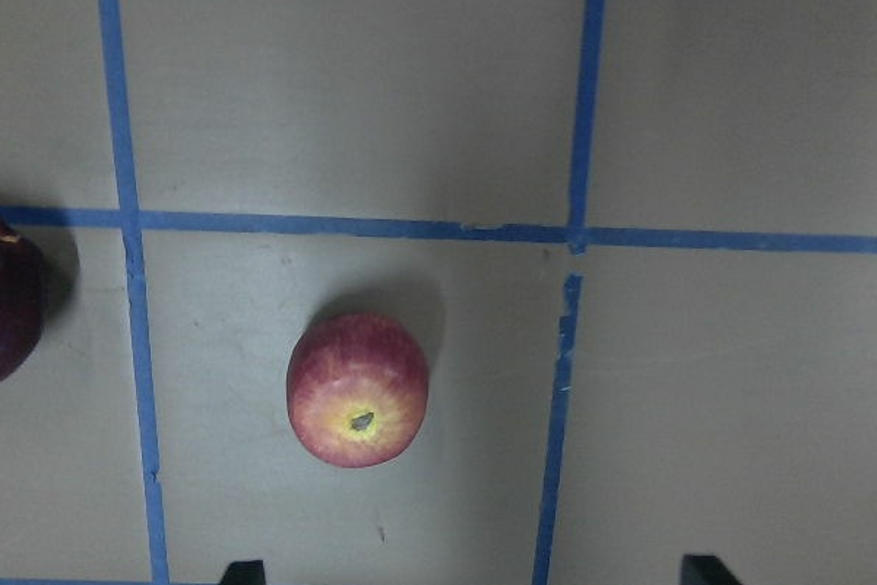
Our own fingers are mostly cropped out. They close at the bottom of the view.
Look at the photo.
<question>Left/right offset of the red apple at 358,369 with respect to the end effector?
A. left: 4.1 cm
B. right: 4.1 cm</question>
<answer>A. left: 4.1 cm</answer>
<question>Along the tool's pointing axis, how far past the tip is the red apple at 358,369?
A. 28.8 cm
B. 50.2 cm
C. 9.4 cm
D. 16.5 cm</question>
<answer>D. 16.5 cm</answer>
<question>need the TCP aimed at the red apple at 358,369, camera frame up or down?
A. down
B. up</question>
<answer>B. up</answer>
